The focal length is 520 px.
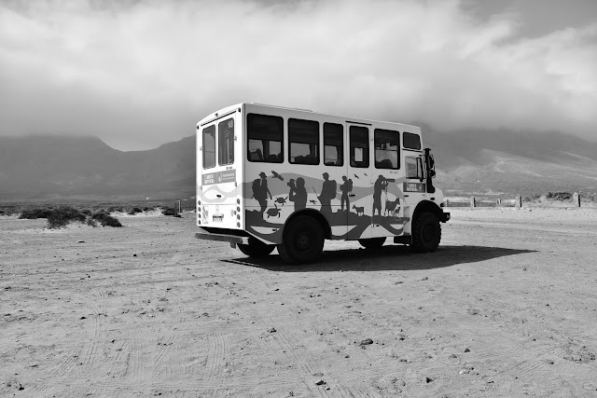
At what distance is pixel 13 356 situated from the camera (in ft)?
16.3

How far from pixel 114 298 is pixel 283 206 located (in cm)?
426

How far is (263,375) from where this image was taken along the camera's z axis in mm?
4477

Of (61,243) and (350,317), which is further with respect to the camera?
(61,243)

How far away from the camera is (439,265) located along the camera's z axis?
11.4 meters

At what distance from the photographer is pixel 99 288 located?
28.8 feet

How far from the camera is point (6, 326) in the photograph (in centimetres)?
611

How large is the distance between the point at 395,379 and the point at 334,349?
0.96 metres

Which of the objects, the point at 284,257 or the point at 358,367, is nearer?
the point at 358,367

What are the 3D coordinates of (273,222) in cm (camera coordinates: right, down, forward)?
(-52, 50, 1099)

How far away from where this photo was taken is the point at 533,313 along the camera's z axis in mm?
6574

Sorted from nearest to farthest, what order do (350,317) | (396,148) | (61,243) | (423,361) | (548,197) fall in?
1. (423,361)
2. (350,317)
3. (396,148)
4. (61,243)
5. (548,197)

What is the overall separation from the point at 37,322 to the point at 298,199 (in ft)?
19.9

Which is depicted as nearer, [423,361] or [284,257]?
[423,361]

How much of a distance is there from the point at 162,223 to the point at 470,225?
17.2 metres

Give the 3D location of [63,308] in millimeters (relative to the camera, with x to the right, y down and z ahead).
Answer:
(-3275, 1523, 7227)

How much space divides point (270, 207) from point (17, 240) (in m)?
12.3

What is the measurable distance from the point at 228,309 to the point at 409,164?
792 cm

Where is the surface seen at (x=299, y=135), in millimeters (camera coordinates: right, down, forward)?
(31, -1390, 11344)

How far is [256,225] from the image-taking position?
10.8 m

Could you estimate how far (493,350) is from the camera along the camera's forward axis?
507 cm

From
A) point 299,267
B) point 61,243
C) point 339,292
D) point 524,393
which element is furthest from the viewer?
point 61,243

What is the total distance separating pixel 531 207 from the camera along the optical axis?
4300 cm
